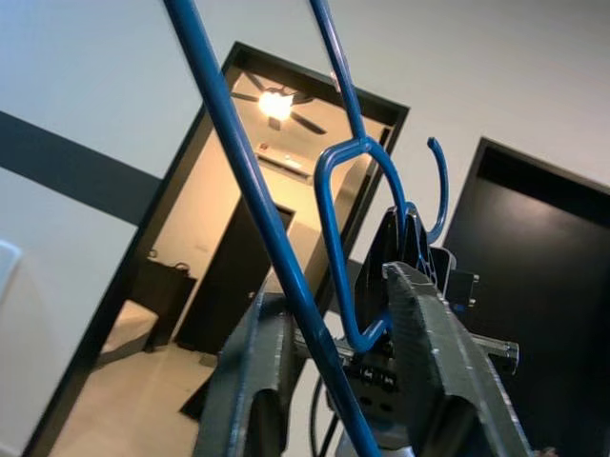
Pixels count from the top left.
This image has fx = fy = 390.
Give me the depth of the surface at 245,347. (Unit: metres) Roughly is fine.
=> 0.07
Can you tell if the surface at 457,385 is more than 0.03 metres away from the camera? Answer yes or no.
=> Yes.
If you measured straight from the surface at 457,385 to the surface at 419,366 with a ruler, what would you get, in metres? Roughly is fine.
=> 0.01
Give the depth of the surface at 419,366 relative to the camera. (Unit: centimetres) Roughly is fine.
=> 8
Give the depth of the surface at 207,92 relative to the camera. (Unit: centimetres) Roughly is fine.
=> 6
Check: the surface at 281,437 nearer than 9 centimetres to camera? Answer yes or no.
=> Yes.
